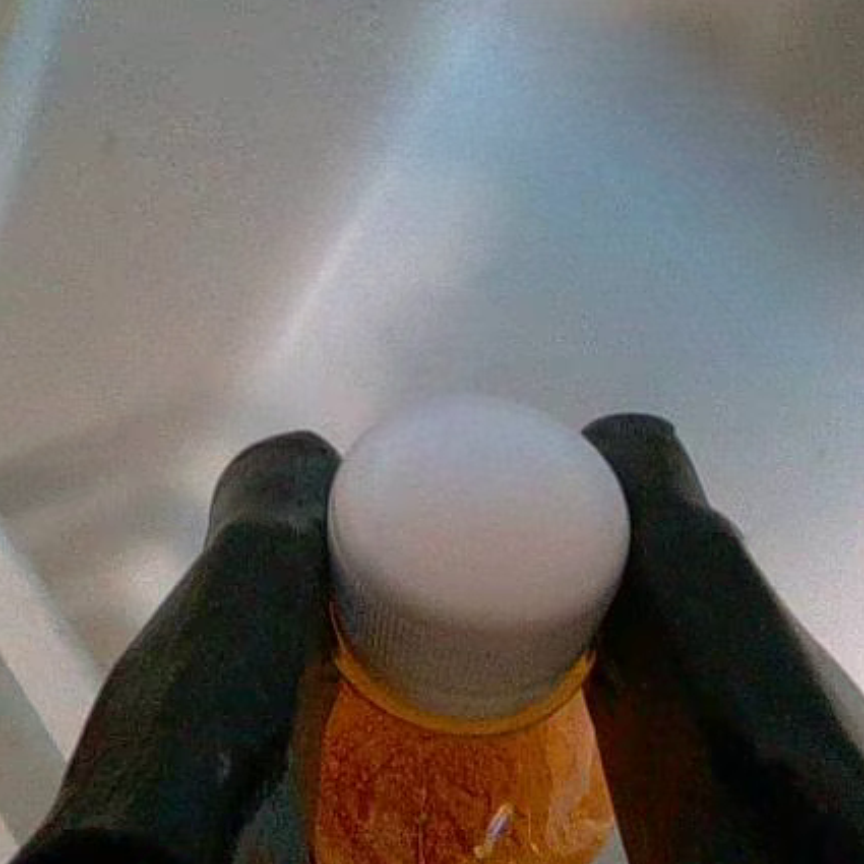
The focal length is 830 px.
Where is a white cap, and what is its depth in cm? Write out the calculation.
Pixel: (478, 525)
Edge pixels: (478, 397), (478, 718)
Size in the image = 718 - 397 = 321 px
Real size: about 3.0 cm
Depth = focal length * real size / size in the image = 830 * 3.0 / 321 = 7.8 cm
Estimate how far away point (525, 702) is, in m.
0.078
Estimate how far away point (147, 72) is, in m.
0.127
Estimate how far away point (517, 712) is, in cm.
7.9
